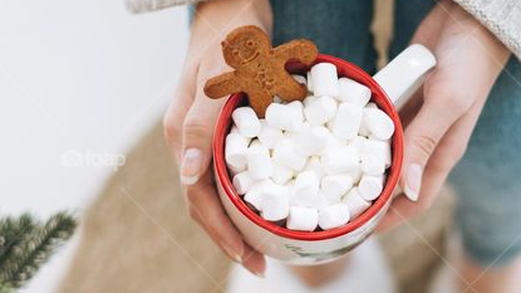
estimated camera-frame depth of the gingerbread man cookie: 20.4 inches
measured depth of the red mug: 20.2 inches
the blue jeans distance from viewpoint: 26.2 inches
